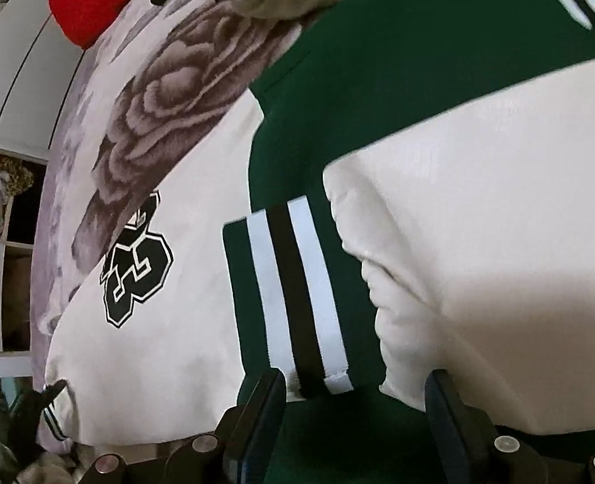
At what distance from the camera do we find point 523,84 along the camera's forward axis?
0.11m

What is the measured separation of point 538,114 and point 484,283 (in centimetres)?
7.3

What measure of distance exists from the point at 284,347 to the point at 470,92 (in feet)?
0.43

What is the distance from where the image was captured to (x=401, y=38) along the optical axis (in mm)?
142

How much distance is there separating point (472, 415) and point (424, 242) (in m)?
0.06

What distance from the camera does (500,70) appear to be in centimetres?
11.6

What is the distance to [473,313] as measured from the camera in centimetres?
10.3

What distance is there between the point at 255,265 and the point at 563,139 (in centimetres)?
13.9

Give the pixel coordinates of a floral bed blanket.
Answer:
[161,75]

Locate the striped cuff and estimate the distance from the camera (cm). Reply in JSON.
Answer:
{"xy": [296, 300], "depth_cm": 14.0}

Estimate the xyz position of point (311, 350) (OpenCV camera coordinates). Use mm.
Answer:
(5, 42, 131)

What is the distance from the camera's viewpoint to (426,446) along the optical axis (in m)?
0.10

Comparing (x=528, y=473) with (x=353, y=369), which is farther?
(x=353, y=369)

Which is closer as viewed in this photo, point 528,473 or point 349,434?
point 528,473

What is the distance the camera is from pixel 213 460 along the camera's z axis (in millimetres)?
67

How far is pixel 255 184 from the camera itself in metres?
0.17

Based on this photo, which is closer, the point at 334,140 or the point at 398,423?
the point at 398,423

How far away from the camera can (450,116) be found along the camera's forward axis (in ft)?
0.40

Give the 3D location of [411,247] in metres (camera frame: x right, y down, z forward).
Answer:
(0.041, 0.001, 0.121)
